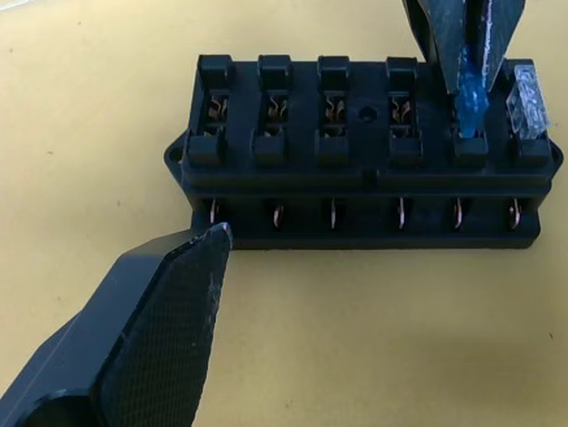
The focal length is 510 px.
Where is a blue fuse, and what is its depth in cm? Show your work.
Position in the image: (473, 99)
Endpoints: (471, 60), (471, 137)
Span in the image = 137 − 60 = 77 px
Physical span ≈ 1.6 cm
Depth = focal length × physical span ÷ span in the image = 510 × 1.6 ÷ 77 = 10.6 cm
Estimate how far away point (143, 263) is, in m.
0.072
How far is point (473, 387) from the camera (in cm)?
11.3
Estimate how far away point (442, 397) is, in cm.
11.3
